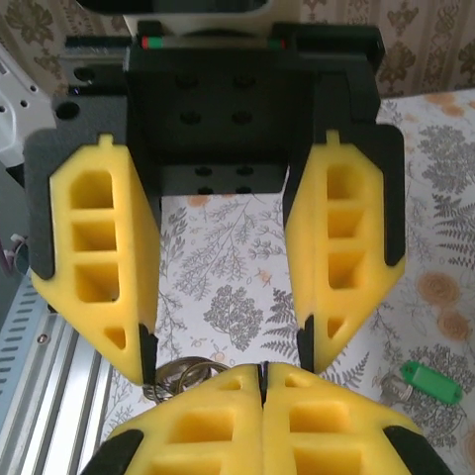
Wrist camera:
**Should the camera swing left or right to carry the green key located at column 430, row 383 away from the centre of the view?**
Left

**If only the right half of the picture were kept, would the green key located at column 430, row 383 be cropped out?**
No

